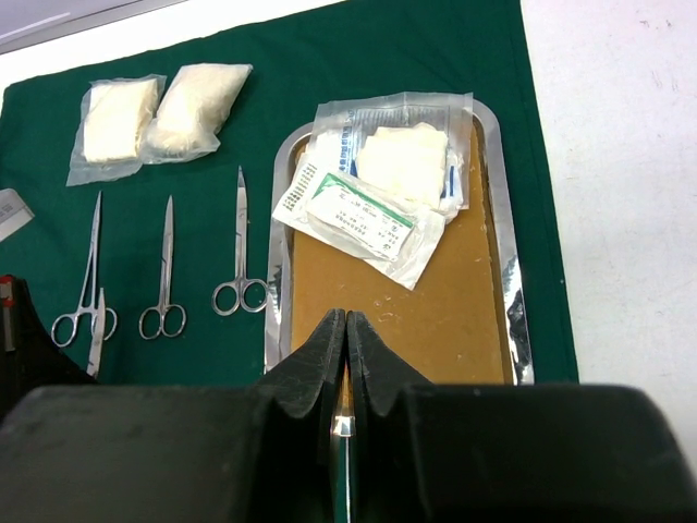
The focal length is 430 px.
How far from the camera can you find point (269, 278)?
1.137 ft

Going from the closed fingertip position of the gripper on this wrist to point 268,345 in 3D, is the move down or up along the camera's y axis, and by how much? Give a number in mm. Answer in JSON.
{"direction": "down", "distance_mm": 47}

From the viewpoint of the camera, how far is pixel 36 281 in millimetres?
428

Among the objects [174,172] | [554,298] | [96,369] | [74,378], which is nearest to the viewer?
[554,298]

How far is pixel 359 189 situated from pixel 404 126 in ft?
0.204

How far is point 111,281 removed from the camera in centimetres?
40.2

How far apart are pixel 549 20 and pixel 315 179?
0.796ft

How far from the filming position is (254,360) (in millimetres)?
339

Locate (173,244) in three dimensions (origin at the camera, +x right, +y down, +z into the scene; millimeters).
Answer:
(-160, -14, 395)

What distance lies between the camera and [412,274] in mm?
321

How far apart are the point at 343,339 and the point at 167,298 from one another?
0.306m

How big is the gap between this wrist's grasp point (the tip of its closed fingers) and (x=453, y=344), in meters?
0.175

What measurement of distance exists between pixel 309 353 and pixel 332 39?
39.4 centimetres

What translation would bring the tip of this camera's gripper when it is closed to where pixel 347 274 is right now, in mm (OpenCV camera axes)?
(4, -8, 187)

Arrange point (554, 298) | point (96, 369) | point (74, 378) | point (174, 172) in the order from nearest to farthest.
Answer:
point (554, 298), point (74, 378), point (96, 369), point (174, 172)

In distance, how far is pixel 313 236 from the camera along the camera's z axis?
0.344 meters

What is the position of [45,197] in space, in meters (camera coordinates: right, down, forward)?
(-0.327, -0.068, 0.460)

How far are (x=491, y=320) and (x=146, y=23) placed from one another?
0.523m

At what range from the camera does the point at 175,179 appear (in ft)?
1.370

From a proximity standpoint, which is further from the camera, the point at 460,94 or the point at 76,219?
the point at 76,219

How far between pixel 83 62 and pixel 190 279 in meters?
0.350

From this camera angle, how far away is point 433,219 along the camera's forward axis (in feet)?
1.051

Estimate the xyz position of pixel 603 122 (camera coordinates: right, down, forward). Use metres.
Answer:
(0.195, -0.104, 0.322)

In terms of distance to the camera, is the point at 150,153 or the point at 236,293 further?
the point at 150,153

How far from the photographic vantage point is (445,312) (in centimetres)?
30.8

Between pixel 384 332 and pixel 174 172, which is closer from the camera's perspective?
pixel 384 332

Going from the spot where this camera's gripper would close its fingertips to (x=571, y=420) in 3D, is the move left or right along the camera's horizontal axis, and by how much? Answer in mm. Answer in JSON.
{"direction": "right", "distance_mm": 20}
